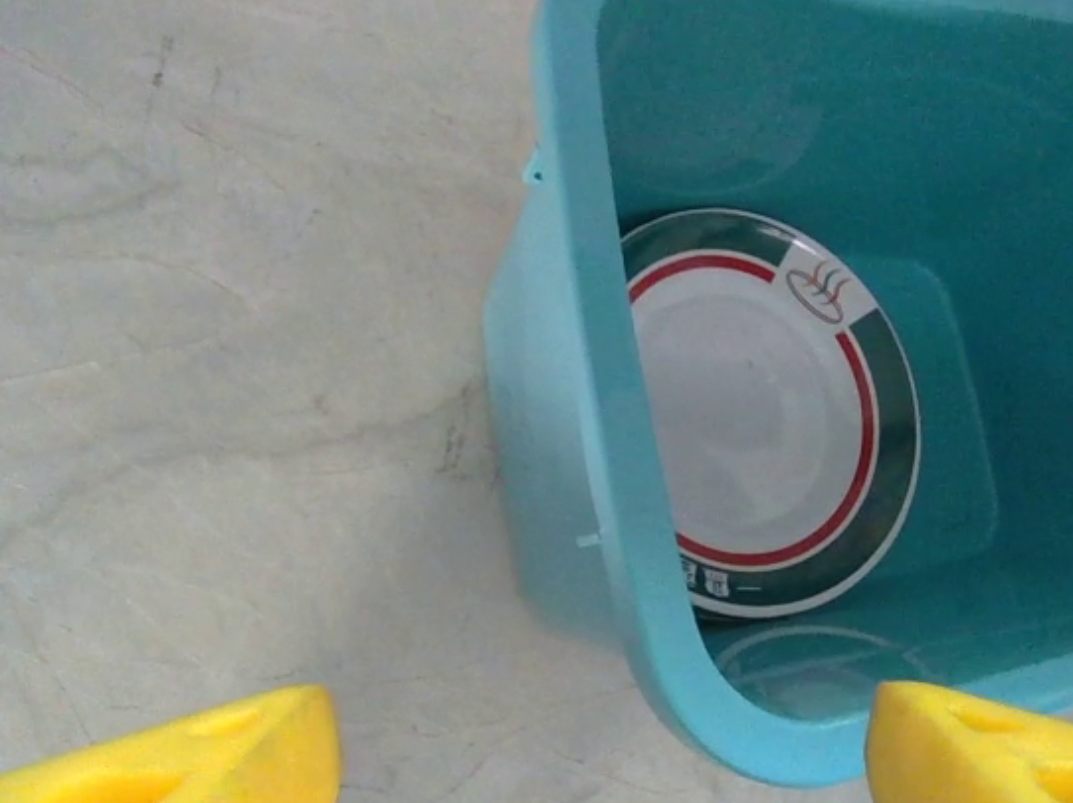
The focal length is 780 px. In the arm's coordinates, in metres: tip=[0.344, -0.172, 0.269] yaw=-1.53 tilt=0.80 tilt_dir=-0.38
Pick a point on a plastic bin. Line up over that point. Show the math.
Plastic bin: at (1010, 151)
Spot straight below the gripper: (365, 665)
Offset right in the image ≈ 0.267 m
Offset up in the image ≈ 0.229 m
Image right, in the arm's axes = (cos(yaw), sin(yaw)) = (cos(-1.53), sin(-1.53)) = (0.041, -0.999)
Image up, in the arm's axes = (-sin(yaw), cos(yaw)) = (0.999, 0.041)
Move = offset right · image right + offset up · image up = 0.267 · (0.041, -0.999) + 0.229 · (0.999, 0.041) = (0.240, -0.257) m
New position = tip + move = (0.344, -0.172) + (0.240, -0.257) = (0.584, -0.429) m
Length of the move = √(0.240² + (-0.257)²) = 0.352 m
Lined up before the move (within 0.02 m)? 0.352 ≥ 0.02, so no
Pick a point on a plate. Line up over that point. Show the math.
Plate: at (780, 390)
Spot straight below the gripper: (365, 665)
Offset right in the image ≈ 0.177 m
Offset up in the image ≈ 0.122 m
Image right, in the arm's axes = (cos(yaw), sin(yaw)) = (cos(-1.53), sin(-1.53)) = (0.041, -0.999)
Image up, in the arm's axes = (-sin(yaw), cos(yaw)) = (0.999, 0.041)
Move = offset right · image right + offset up · image up = 0.177 · (0.041, -0.999) + 0.122 · (0.999, 0.041) = (0.129, -0.172) m
New position = tip + move = (0.344, -0.172) + (0.129, -0.172) = (0.473, -0.344) m
Length of the move = √(0.129² + (-0.172)²) = 0.215 m
Lined up before the move (within 0.02 m)? 0.215 ≥ 0.02, so no
